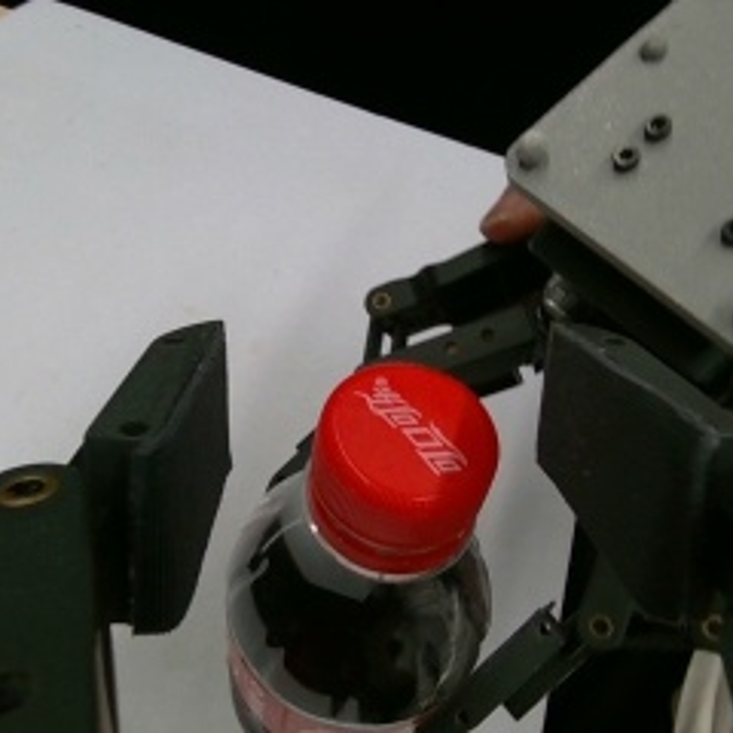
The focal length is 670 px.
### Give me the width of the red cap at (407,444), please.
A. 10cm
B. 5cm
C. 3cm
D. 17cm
C

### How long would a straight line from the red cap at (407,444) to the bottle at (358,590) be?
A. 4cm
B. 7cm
A

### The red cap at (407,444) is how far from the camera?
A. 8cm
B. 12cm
B

